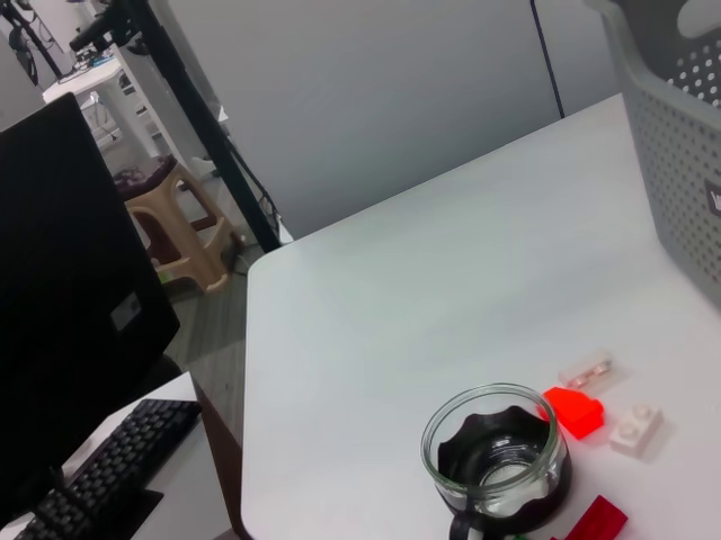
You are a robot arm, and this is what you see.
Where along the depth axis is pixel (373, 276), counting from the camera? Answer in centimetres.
Roughly 65.6 cm.
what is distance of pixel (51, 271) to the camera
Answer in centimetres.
I'd say 77.8 cm.
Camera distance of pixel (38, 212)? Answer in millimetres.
Depth: 761 mm.
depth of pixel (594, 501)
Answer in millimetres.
Estimated at 353 mm.
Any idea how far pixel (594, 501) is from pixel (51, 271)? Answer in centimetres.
64.7 cm
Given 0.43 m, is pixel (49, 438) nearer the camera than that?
No.
